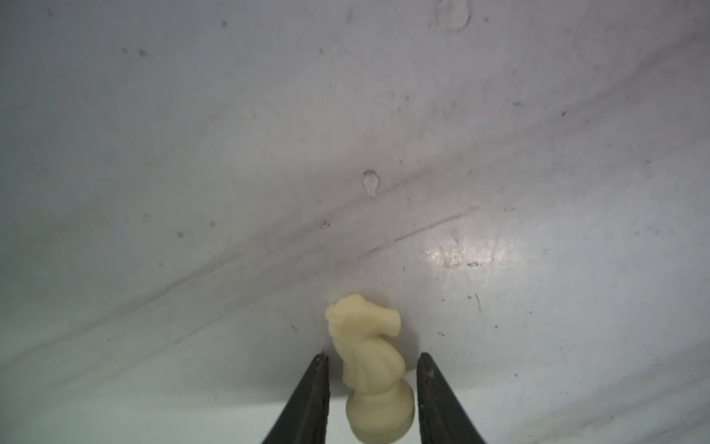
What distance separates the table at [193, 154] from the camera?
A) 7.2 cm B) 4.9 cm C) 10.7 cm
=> A)
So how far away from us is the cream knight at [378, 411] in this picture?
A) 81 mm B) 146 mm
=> A)
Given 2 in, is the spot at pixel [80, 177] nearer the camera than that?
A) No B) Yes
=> A)
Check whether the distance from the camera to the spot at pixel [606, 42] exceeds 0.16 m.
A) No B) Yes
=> A)
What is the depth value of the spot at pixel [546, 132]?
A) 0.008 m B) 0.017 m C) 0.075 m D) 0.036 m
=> C)
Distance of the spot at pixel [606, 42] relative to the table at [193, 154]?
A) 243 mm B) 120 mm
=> B)
